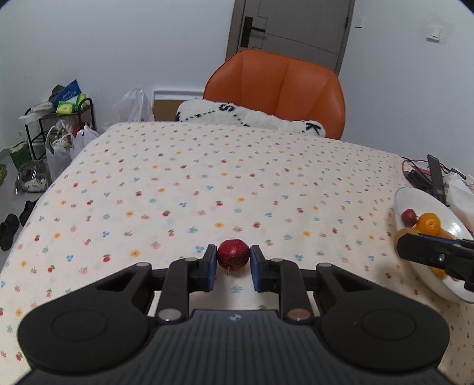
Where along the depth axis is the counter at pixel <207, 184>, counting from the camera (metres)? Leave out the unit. 0.252
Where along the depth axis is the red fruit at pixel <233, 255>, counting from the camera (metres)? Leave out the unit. 0.147
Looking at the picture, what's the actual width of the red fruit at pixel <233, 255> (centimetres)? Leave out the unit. 2.4
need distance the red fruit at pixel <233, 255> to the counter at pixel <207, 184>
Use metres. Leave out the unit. 0.122
